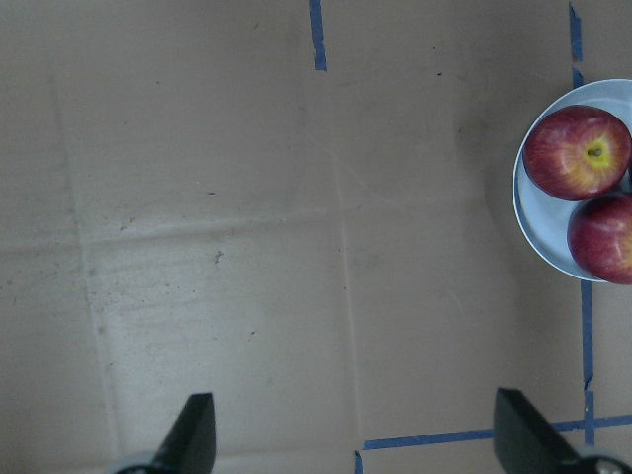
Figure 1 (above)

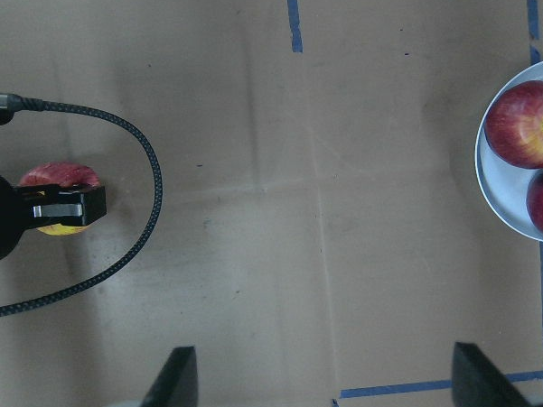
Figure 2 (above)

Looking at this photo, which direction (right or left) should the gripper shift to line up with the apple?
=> Right.
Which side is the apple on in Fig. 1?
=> Right.
